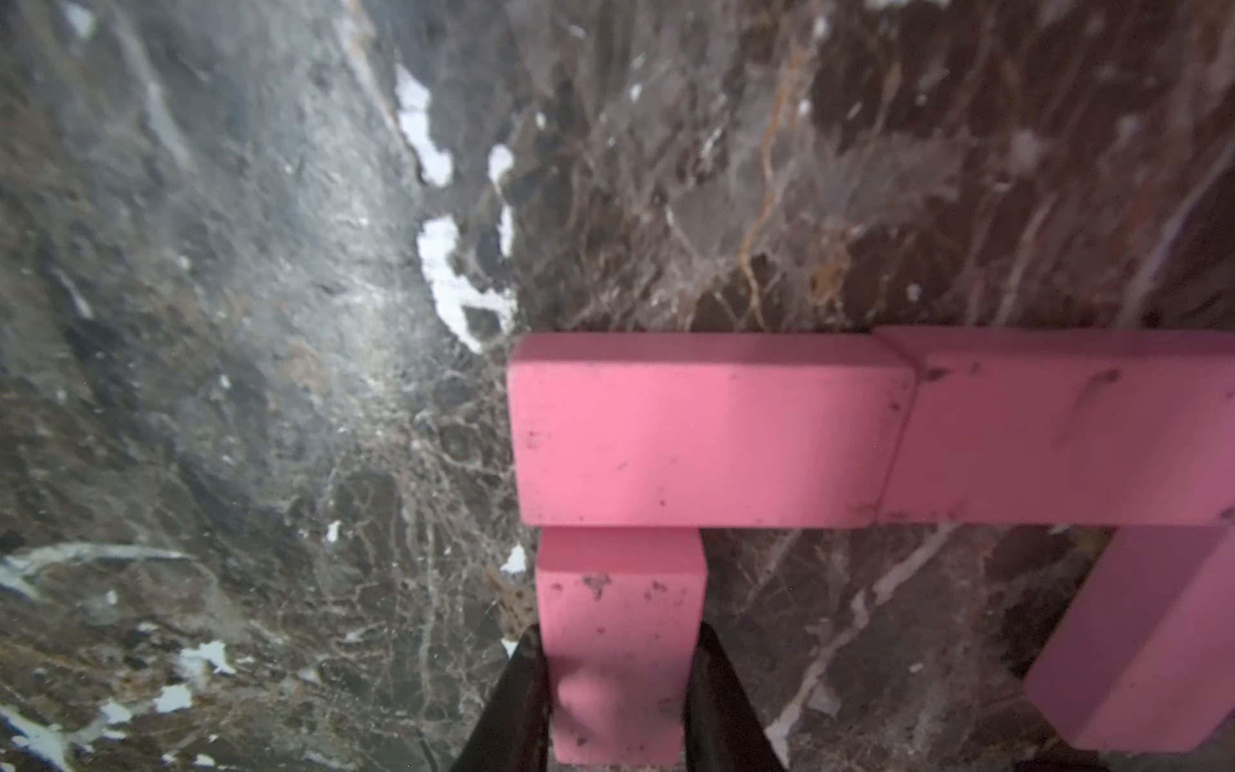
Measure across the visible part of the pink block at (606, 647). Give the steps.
Physical size ≈ 2.8 cm
Edges: (543, 647), (695, 648)
Apparent size = sqrt((695 - 543)^2 + (648 - 647)^2) = 152 px
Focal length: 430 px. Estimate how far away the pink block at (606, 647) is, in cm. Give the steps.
Depth = focal length * physical size / apparent size = 430 * 2.8 / 152 = 7.9 cm
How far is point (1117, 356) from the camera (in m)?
0.062
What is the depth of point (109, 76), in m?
0.062
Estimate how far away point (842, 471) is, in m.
0.069
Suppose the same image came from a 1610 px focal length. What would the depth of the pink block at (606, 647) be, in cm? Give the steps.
Depth = focal length * physical size / apparent size = 1610 * 2.8 / 152 = 29.7 cm
